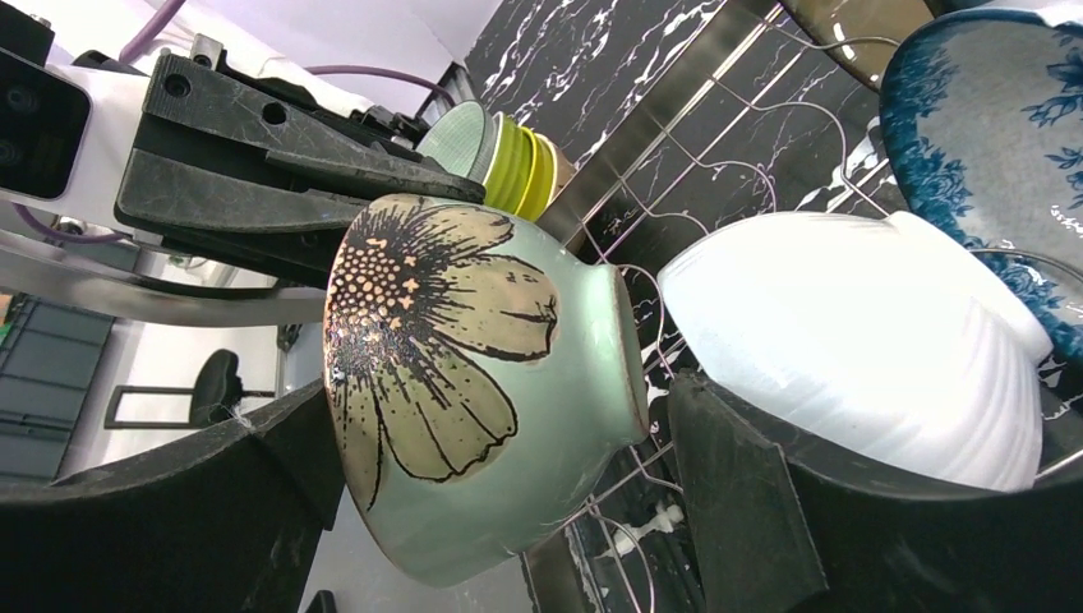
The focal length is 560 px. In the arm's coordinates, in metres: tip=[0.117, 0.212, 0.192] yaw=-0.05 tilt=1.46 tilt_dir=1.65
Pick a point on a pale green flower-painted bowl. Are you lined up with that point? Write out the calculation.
Pale green flower-painted bowl: at (487, 386)
Spot straight below the gripper: (513, 377)
Error right in the image ≈ 0.014 m, ignoring height (the point only appears left of the landing spot because of the viewpoint)
Error up in the image ≈ -0.012 m
Image right, in the arm's axes = (cos(yaw), sin(yaw)) = (cos(-0.05), sin(-0.05)) = (0.999, -0.050)
Image up, in the arm's axes = (-sin(yaw), cos(yaw)) = (0.050, 0.999)
Move = error right · image right + error up · image up = 0.014 · (0.999, -0.050) + (-0.012) · (0.050, 0.999) = (0.013, -0.013) m
Goal = tip + move = (0.117, 0.212) + (0.013, -0.013) = (0.130, 0.199) m
Length of the move = √(0.013² + (-0.013)²) = 0.018 m
Lined up (within 0.02 m)? 0.018 < 0.02, so yes
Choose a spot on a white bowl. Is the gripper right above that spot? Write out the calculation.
White bowl: at (844, 316)
Spot straight below the gripper: (513, 377)
Error right in the image ≈ 0.071 m
Error up in the image ≈ 0.006 m
Image right, in the arm's axes = (cos(yaw), sin(yaw)) = (cos(-0.05), sin(-0.05)) = (0.999, -0.050)
Image up, in the arm's axes = (-sin(yaw), cos(yaw)) = (0.050, 0.999)
Move = error right · image right + error up · image up = 0.071 · (0.999, -0.050) + 0.006 · (0.050, 0.999) = (0.071, 0.002) m
Goal = tip + move = (0.117, 0.212) + (0.071, 0.002) = (0.188, 0.214) m
Length of the move = √(0.071² + 0.002²) = 0.071 m
Lined up (within 0.02 m)? 0.071 ≥ 0.02, so no
